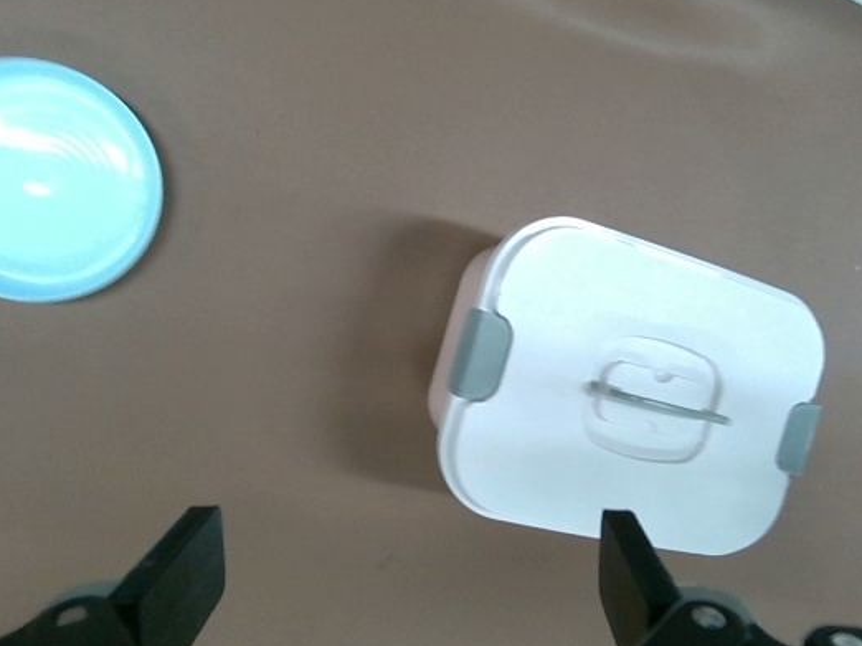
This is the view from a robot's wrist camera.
Query: Give the along-axis distance from the fingertip plane to the box at (628, 379).
Result: Around 0.339 m forward.
Query: Do we move right or left to line up with the box at (628, 379)?
Result: Easy: right.
